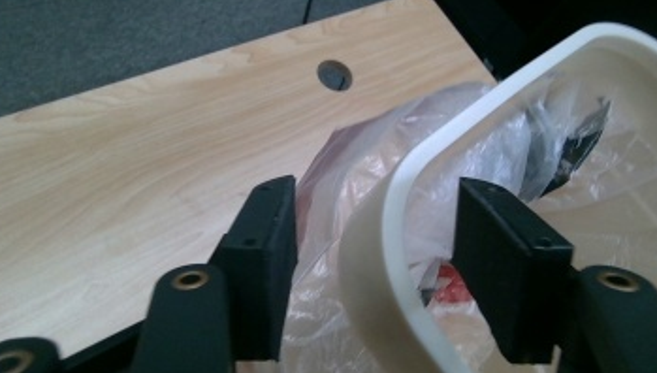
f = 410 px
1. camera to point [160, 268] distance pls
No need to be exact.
38 cm
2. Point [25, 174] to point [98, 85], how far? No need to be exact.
80 cm
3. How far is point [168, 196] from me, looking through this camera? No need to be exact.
41 cm
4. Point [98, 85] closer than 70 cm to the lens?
no
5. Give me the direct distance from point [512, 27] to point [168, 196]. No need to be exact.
128 cm
